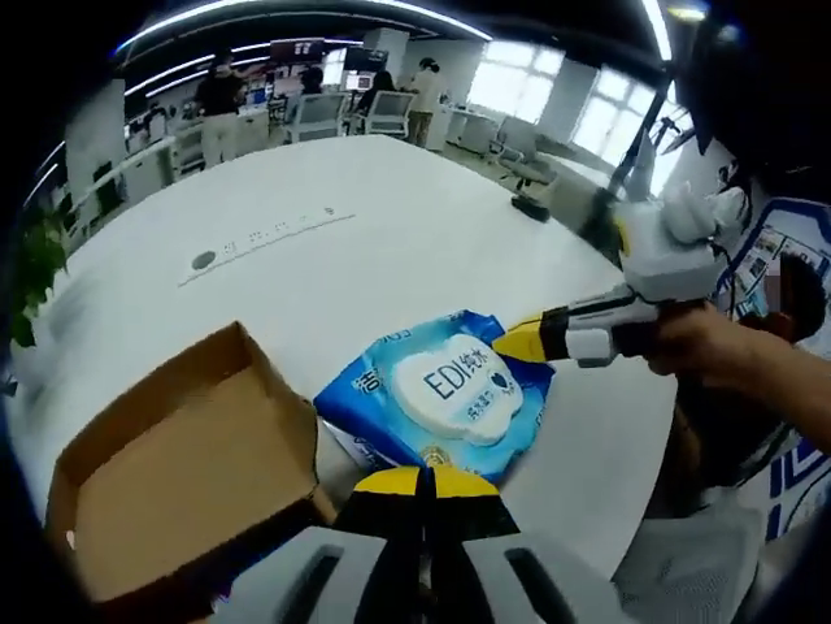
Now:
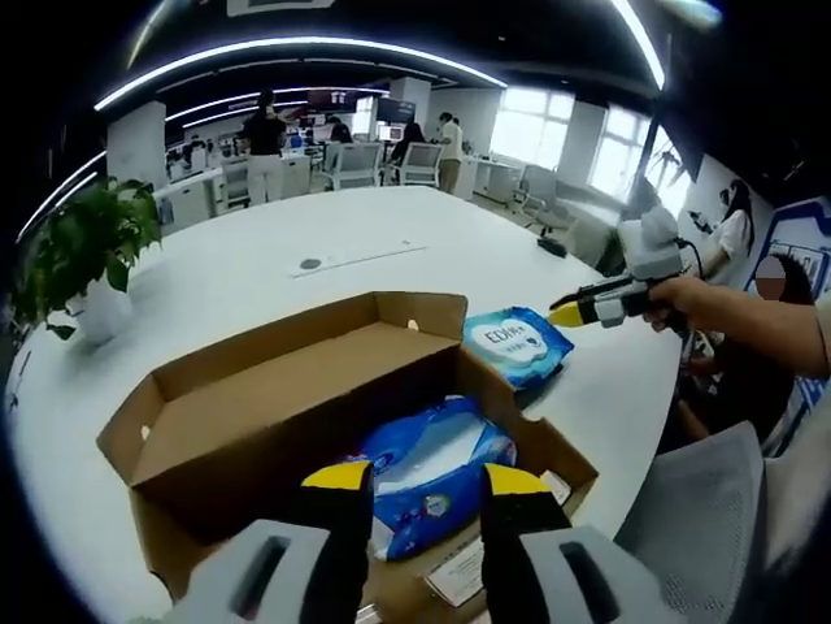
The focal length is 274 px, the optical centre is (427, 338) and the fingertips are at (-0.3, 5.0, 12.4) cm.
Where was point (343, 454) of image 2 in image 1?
[217, 593]
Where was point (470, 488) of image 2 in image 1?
out of view
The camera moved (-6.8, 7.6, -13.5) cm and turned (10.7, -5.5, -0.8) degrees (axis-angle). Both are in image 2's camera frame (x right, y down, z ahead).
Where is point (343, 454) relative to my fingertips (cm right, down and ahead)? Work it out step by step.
In image 1: (217, 593)
Lens distortion: too large to triangulate
Estimated depth: about 19.4 cm
Right of the camera: about -6.6 cm
Down from the camera: about 9.0 cm
From the fingertips = (right, down, depth) - fingertips = (-6.6, 9.0, 19.4) - (-0.3, 5.0, 12.4) = (-6.3, 4.0, 7.0) cm
Is that point where the fingertips would close? no
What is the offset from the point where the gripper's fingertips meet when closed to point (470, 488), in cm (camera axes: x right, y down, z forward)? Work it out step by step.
In image 1: out of view, so can't triangulate
Estimated depth: about 16.9 cm
Right of the camera: about 3.0 cm
Down from the camera: about 10.4 cm
From the fingertips = (right, down, depth) - fingertips = (3.0, 10.4, 16.9) - (-0.3, 5.0, 12.4) = (3.3, 5.4, 4.5) cm
Is that point where the fingertips would close? no
